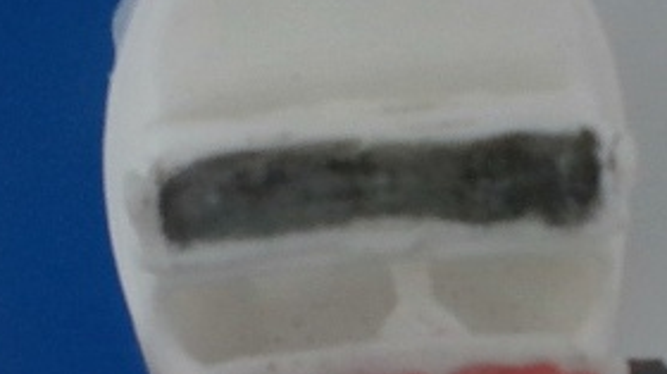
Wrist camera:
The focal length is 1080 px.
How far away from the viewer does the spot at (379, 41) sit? 0.103 m.
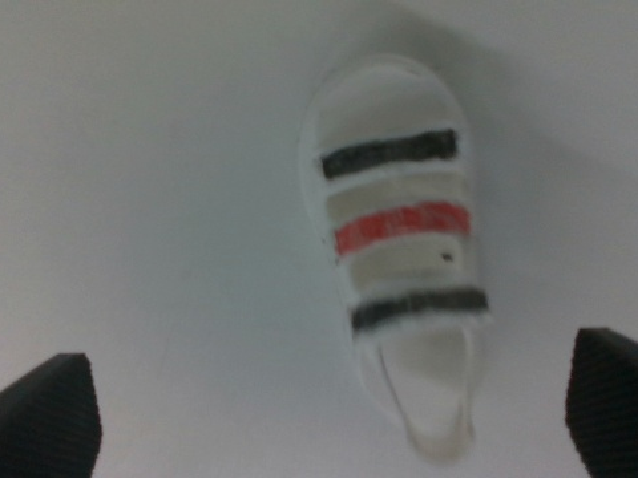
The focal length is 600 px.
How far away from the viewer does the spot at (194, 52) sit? 0.202 m.
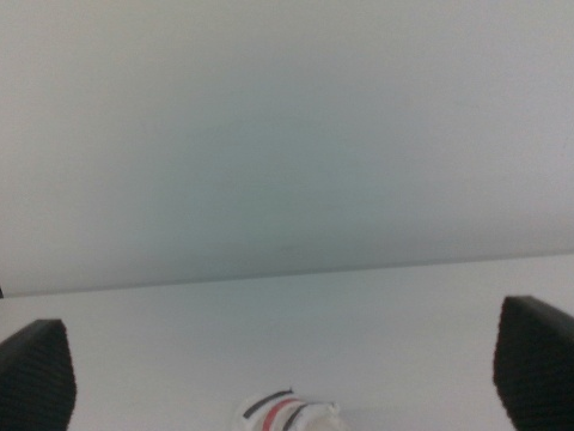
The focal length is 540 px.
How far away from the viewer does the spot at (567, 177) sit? 0.664 m.
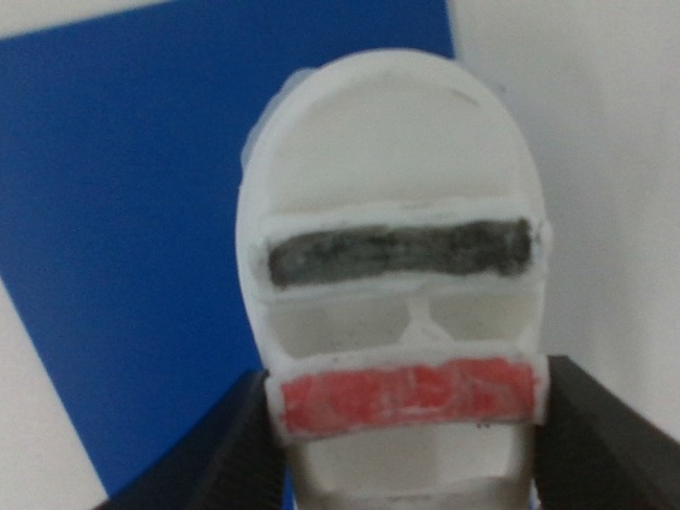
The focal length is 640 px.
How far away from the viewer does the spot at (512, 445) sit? 0.101 m.
